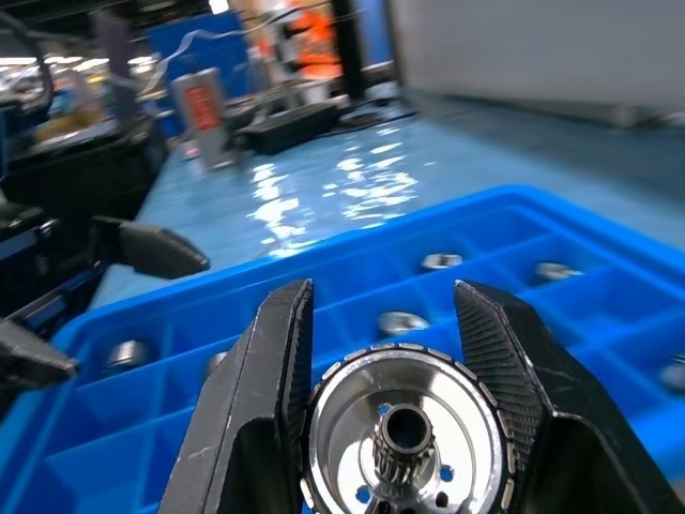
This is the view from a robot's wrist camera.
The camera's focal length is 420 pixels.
Range to the surface at (57,414)? 22.4 centimeters.
How far back from the lens is the surface at (287,240)? 46.3 centimeters.
Depth difference? the surface at (162,307) vs. the surface at (261,368). 21.6 centimeters.
Which one is less deep in the scene, the surface at (69,395) or the surface at (255,235)? The surface at (69,395).
